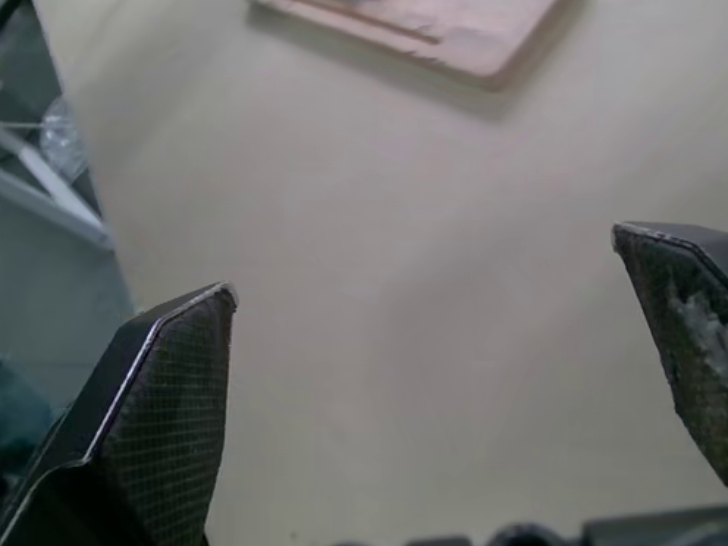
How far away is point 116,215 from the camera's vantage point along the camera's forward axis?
0.259 m

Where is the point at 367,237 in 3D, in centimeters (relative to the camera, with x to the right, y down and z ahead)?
(0.1, -1.2, 19.8)

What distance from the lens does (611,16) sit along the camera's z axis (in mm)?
200

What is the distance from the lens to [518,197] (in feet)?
0.586

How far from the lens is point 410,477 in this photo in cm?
15.7

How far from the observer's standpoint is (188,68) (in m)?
0.291

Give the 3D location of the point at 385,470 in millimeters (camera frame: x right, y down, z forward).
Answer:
(6, 54, 160)

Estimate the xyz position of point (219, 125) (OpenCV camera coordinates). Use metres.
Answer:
(-0.065, -0.067, 0.258)

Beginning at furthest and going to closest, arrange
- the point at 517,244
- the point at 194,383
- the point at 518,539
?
the point at 517,244
the point at 194,383
the point at 518,539

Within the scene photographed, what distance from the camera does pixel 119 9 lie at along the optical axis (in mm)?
363

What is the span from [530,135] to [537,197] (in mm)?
25

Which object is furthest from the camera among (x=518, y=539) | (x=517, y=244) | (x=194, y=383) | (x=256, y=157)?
(x=256, y=157)

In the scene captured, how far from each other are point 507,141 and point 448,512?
0.115m

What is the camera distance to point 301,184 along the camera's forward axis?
0.729ft

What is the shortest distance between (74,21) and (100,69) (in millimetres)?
87

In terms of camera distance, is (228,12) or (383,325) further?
(228,12)

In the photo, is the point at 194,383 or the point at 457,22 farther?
the point at 457,22

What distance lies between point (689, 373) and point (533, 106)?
134 millimetres

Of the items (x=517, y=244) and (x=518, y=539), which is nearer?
(x=518, y=539)

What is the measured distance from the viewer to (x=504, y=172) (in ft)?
0.607

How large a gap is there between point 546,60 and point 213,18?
0.623ft

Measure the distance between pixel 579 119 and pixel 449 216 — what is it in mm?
53

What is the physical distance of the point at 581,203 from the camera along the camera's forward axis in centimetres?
17.0
